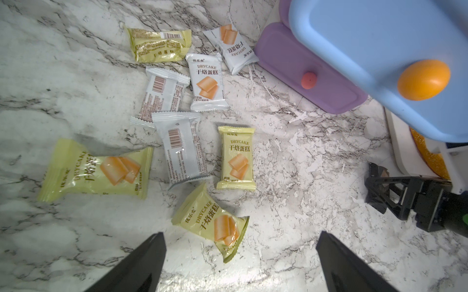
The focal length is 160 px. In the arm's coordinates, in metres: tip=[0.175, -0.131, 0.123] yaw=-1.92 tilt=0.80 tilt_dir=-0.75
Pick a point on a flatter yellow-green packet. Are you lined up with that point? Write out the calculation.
Flatter yellow-green packet: at (200, 216)
Going straight down, the gripper lands at: (206, 218)
Error right in the picture ≈ -0.007 m
Error up in the picture ≈ 0.002 m
Picture right, in the arm's axes = (cos(yaw), sin(yaw)) = (cos(-1.92), sin(-1.92)) = (-0.342, -0.940)
Picture up, in the arm's axes = (-sin(yaw), cos(yaw)) = (0.940, -0.342)
Move = error right × picture right + error up × picture up = -0.007 × (-0.342, -0.940) + 0.002 × (0.940, -0.342) = (0.004, 0.006) m
Target = tip + move = (0.175, -0.131) + (0.004, 0.006) = (0.179, -0.125) m
Distance to move = √(0.004² + 0.006²) = 0.007 m
Lined up (within 0.02 m)? 0.007 < 0.02, so yes
